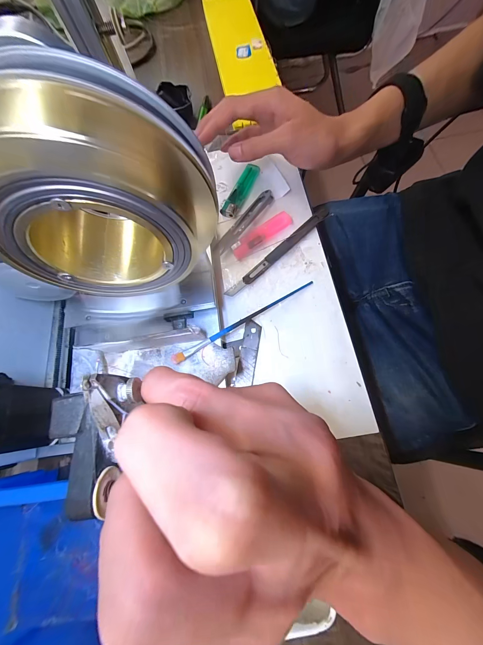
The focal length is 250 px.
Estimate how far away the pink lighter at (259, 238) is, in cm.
29.3
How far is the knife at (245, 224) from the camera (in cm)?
30.0
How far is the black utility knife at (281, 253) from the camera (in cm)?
28.4
